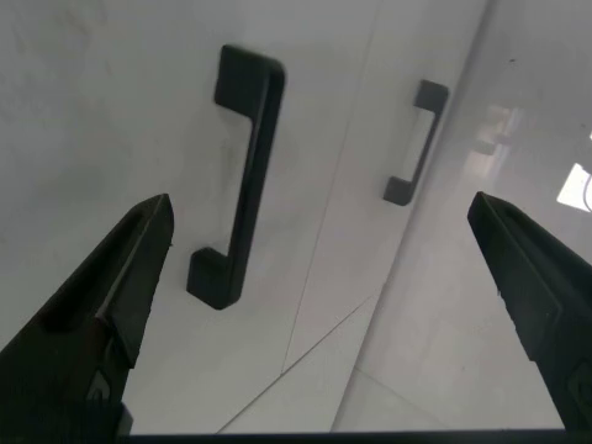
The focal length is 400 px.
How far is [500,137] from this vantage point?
482mm

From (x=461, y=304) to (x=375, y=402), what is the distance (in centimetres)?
23.0

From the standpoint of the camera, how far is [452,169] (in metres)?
0.519

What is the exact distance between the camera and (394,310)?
0.598m

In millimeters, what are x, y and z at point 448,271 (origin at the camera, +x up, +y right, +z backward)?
(-68, 206, -544)

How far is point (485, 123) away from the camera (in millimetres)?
489

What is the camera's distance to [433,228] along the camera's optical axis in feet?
1.791

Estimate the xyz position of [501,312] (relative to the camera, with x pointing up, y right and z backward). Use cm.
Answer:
(-11.6, 26.3, -51.3)

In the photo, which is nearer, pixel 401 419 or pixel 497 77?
pixel 497 77

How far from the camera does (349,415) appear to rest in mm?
682

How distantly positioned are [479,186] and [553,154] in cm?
8.5

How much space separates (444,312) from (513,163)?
0.217 m

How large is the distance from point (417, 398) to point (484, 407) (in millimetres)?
95

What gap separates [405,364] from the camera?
0.606 meters

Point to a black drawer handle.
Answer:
(253, 186)

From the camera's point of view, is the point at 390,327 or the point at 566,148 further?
the point at 390,327

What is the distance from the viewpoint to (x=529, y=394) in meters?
0.509
